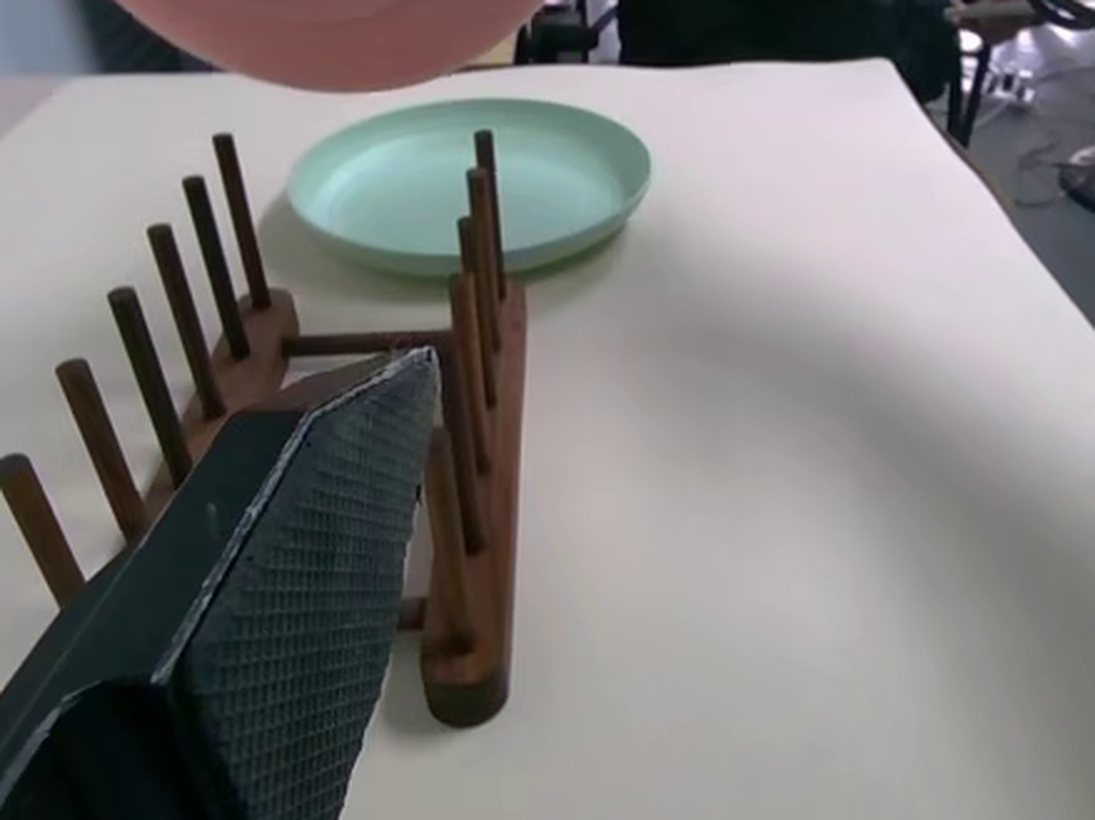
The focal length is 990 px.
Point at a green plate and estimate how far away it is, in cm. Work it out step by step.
Pixel: (377, 190)
Endpoints: (290, 197), (649, 177)
Span in the image = √((649 − 290)² + (197 − 177)²) = 360 px
Actual span ≈ 18.7 cm
Depth = focal length × actual span ÷ span in the image = 990 × 18.7 ÷ 360 = 51.4 cm
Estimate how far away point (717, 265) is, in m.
0.50
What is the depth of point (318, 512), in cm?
7.4
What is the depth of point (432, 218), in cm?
52.1
